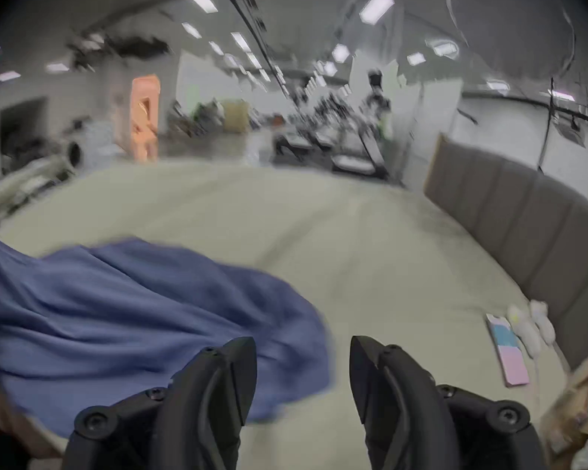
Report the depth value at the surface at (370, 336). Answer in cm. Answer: 25.1 centimeters.
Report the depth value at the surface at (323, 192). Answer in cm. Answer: 73.6 centimeters.
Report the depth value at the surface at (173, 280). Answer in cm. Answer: 26.1 centimeters.
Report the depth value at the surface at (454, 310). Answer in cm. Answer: 29.9 centimeters.
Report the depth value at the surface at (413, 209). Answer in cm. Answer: 75.5 centimeters.
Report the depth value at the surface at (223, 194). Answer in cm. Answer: 61.0 centimeters.
